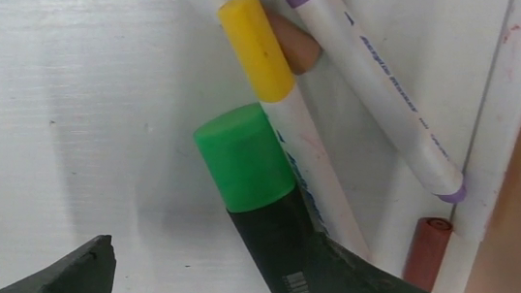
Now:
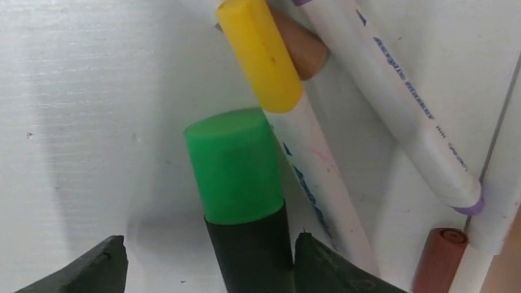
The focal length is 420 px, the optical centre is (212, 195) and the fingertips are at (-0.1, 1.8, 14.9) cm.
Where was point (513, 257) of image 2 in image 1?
[495, 244]
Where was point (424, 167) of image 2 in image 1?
[410, 157]
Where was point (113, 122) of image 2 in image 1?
[128, 112]
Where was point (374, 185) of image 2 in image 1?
[365, 175]
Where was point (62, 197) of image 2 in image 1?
[78, 182]
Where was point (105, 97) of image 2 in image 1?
[121, 89]
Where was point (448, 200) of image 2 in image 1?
[432, 188]
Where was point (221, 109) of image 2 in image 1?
[232, 105]
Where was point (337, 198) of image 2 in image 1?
[327, 183]
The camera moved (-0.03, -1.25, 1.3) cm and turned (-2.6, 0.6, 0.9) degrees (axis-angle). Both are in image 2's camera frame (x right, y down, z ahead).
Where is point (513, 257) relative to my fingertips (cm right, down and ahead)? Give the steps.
In image 1: (495, 244)
Lens distortion: small
Corrected for the turn = (495, 244) rotated by (2.6, -0.6, -0.9) degrees = (488, 220)
Shift in y = 220 - 257 = -37 px
Pixels from centre = 220 - 195 = 25 px
Depth = (focal length * move down - pixels from centre * move ahead) / shift = (420 * (-1.25) - 25 * 1.3) / (-37) = (-525 - 32.5) / (-37) = -557.5 / (-37) = 15.1 cm
Right of the camera ~ 11.0 cm
Down from the camera ~ 2.3 cm
From the fingertips = (right, down, depth) - fingertips = (11.0, 2.3, 15.1) - (-0.1, 1.8, 14.9) = (11.1, 0.5, 0.2) cm
Would the fingertips close on that exact spot? no
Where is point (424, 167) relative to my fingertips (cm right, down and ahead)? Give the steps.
In image 1: (410, 157)
Lens distortion: small
Corrected for the turn = (410, 157) rotated by (2.6, -0.6, -0.9) degrees = (405, 135)
Shift in y = 135 - 167 = -32 px
Pixels from centre = 135 - 195 = -60 px
Depth = (focal length * move down - pixels from centre * move ahead) / shift = (420 * (-1.25) - (-60) * 1.3) / (-32) = (-525 - (-78)) / (-32) = -447 / (-32) = 14.0 cm
Right of the camera = (x - centre x) * depth / focal length = (424 - 212) * 14.0 / 420 = 7.1 cm
Down from the camera = (y - centre y) * depth / focal length = (167 - 195) * 14.0 / 420 = -0.9 cm
From the fingertips = (right, down, depth) - fingertips = (7.1, -0.9, 14.0) - (-0.1, 1.8, 14.9) = (7.2, -2.7, -0.9) cm
Would the fingertips close on that exact spot? no
